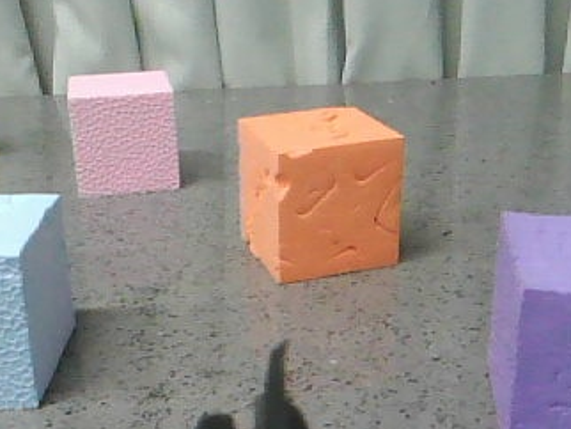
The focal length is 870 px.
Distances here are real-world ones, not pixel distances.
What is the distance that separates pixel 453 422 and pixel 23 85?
1.875 feet

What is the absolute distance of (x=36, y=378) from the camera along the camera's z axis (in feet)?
0.985

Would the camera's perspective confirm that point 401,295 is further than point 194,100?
No

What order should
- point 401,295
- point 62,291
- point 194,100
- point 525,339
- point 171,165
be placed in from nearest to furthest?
point 525,339, point 62,291, point 401,295, point 171,165, point 194,100

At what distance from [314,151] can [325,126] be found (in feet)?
0.121

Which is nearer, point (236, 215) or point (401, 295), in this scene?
point (401, 295)

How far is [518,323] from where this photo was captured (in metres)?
0.254

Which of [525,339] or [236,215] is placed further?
[236,215]

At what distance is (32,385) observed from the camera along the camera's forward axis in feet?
0.980

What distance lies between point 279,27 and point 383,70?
9.7cm

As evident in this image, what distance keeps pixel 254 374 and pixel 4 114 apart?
453 mm

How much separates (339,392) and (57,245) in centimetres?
12.0

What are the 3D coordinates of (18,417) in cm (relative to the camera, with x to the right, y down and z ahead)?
(-9.2, 7.0, 29.7)

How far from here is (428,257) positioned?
41.4cm

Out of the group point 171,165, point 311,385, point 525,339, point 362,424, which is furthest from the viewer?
point 171,165

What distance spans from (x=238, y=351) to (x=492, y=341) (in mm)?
94

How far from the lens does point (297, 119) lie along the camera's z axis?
0.416 meters

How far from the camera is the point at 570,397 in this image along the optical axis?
0.852 feet

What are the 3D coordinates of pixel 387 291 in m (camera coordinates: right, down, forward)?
(0.044, 0.034, 0.381)

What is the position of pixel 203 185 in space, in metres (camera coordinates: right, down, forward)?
(-0.049, -0.018, 0.520)

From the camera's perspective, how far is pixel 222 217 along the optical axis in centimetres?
47.0

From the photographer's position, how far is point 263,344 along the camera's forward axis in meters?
0.340

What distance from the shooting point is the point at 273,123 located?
41.0cm
